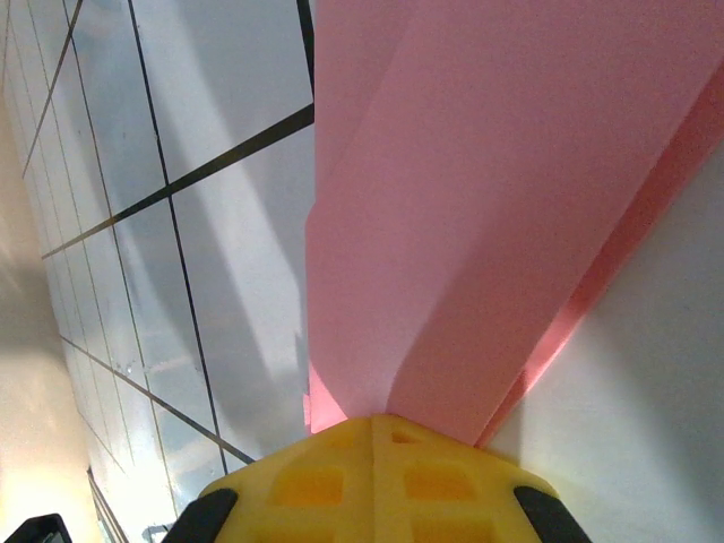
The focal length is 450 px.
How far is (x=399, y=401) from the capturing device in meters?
0.089

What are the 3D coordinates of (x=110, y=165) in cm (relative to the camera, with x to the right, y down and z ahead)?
(-12.7, -5.6, 22.4)

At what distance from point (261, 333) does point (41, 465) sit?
0.674 metres

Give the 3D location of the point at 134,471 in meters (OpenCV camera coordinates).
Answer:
(-0.177, 0.151, 0.344)

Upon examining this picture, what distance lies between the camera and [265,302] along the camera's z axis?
125 millimetres

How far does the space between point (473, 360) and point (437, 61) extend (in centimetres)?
4.8

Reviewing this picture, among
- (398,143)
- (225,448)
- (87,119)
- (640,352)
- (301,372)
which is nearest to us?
(640,352)

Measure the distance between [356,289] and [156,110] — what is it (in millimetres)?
118

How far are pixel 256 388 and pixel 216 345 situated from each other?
29 mm

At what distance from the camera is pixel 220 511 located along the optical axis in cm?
5.9

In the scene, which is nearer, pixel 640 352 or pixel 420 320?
pixel 640 352

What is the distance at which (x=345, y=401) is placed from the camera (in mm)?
100

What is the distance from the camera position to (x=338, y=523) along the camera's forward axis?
57 millimetres

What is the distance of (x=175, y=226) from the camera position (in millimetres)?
169

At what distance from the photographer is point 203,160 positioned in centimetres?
13.8

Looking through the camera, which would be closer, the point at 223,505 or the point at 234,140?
the point at 223,505

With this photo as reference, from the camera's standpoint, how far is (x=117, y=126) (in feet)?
0.659
